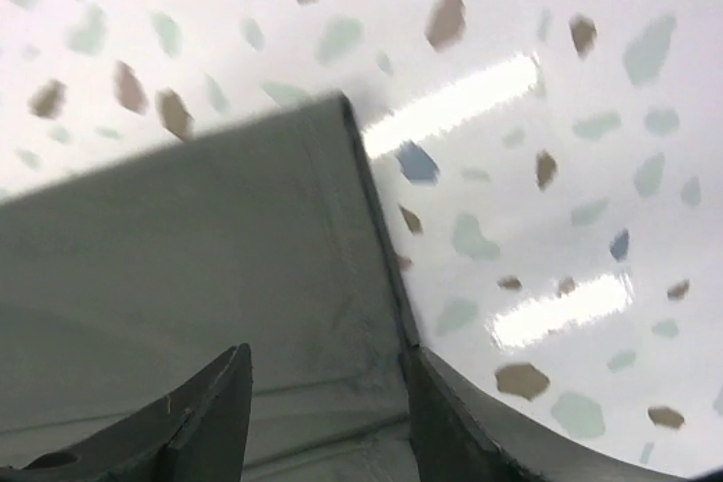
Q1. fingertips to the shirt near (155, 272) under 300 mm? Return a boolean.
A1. true

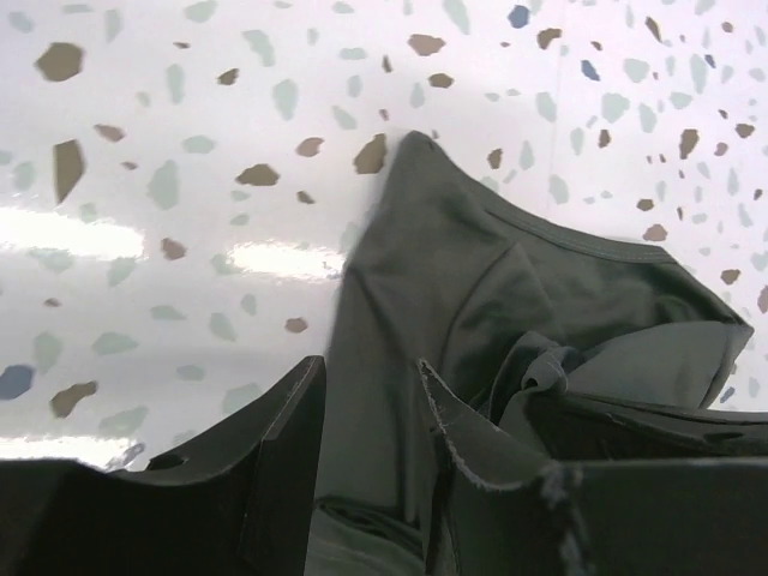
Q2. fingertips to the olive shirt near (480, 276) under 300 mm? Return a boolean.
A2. true

